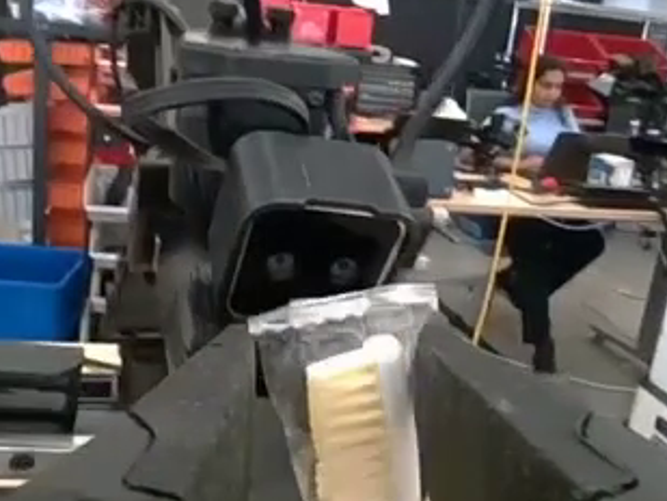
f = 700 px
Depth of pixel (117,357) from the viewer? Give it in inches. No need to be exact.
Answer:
28 inches.
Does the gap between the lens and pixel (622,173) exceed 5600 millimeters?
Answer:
no
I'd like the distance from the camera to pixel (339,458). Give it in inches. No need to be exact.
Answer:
Its depth is about 4 inches.
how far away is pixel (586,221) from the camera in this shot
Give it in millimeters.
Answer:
It's 2732 millimeters away.
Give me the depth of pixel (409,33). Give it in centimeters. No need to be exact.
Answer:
Close to 491 centimeters.
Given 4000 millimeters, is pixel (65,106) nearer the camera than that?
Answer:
yes
